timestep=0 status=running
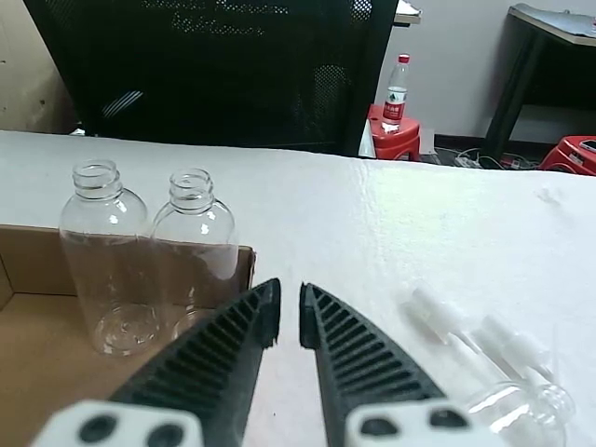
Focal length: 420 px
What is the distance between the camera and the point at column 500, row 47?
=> 68.4in from the camera.
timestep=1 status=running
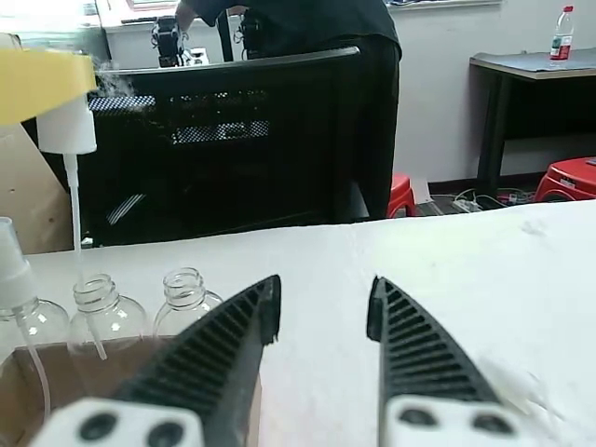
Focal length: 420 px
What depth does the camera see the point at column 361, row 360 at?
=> Roughly 13.1in.
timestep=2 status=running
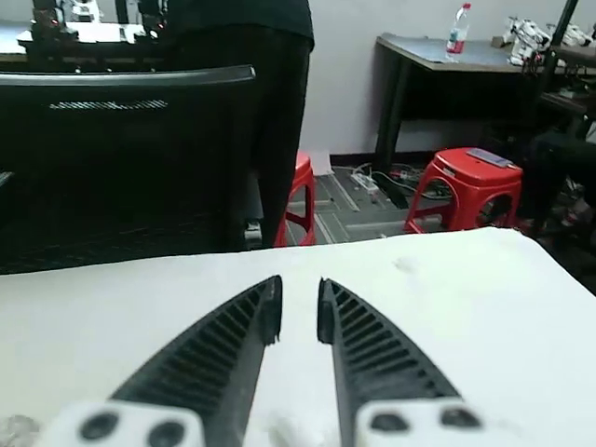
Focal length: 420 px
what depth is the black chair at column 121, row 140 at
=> Depth: 20.4in.
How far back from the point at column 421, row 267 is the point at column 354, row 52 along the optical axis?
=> by 64.0in
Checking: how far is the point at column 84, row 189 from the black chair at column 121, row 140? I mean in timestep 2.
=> Estimated: 3.5in.
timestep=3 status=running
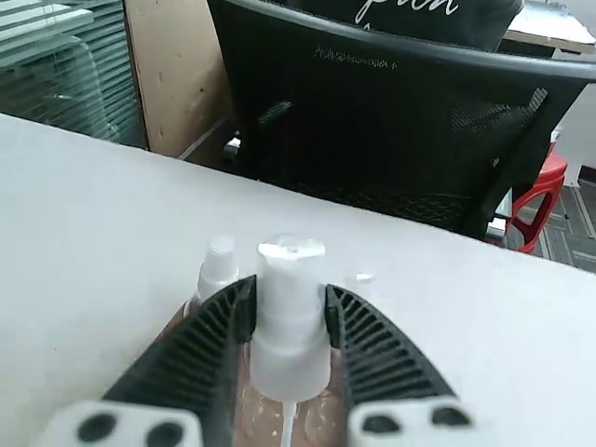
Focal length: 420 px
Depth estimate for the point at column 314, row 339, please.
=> Approximately 5.3in.
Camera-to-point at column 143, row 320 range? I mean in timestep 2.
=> About 16.9in from the camera.
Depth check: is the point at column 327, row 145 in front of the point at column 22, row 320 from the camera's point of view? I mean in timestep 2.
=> no
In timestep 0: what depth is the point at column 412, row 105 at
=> The camera is 75.3in from the point at column 412, row 105.
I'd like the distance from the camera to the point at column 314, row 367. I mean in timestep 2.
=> Somewhere near 15.0in.
